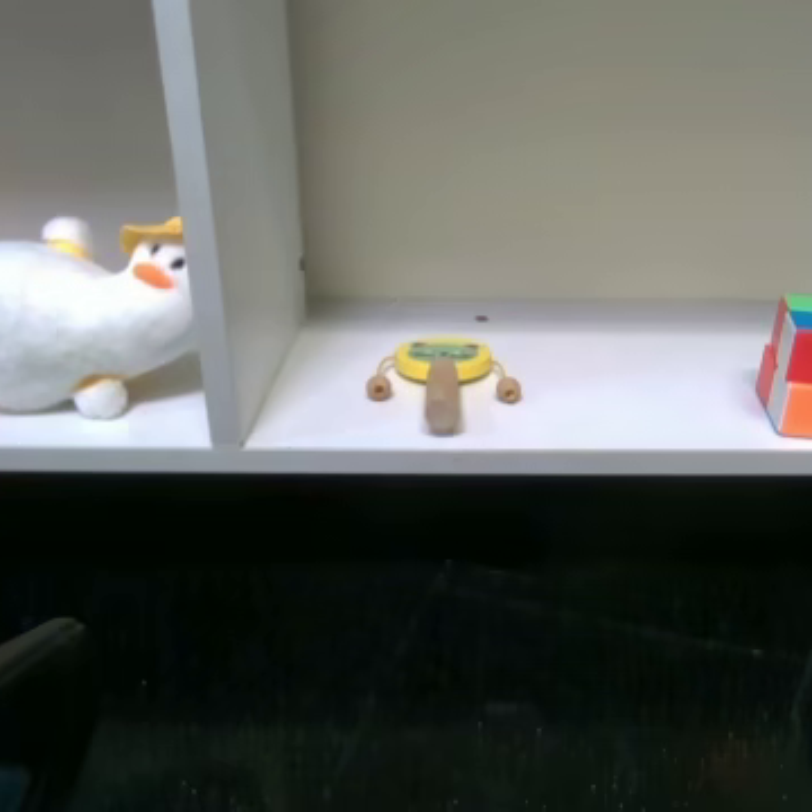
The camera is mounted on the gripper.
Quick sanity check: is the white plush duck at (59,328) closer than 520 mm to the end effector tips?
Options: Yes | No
Yes
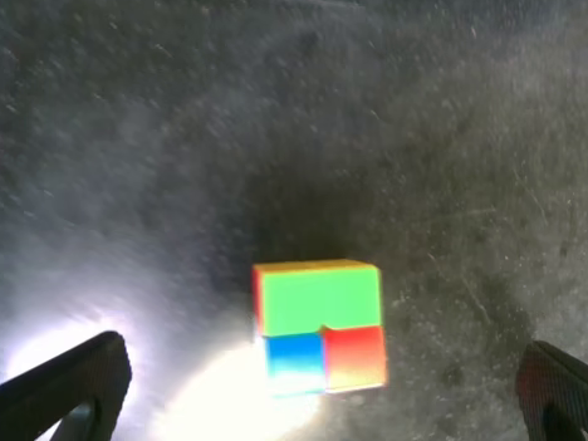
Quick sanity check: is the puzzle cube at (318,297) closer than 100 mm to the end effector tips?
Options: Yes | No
Yes
